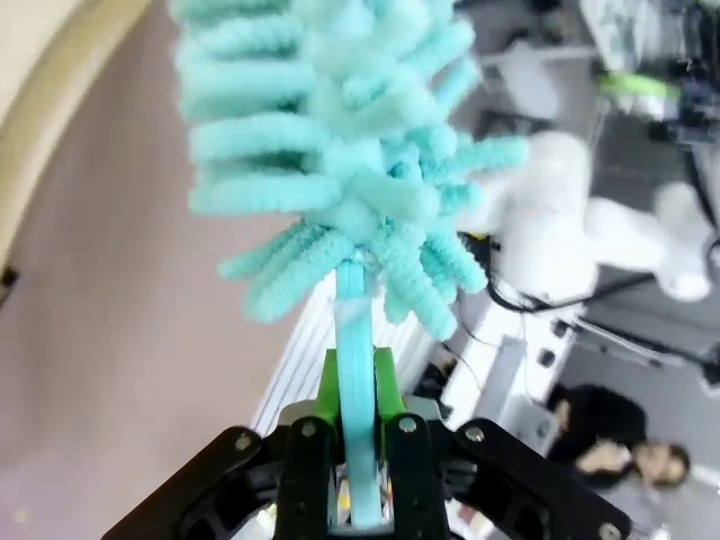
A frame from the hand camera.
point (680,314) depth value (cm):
203.5
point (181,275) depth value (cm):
48.8
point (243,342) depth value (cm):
56.3
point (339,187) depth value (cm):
10.3
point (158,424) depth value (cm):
50.4
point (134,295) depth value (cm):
45.5
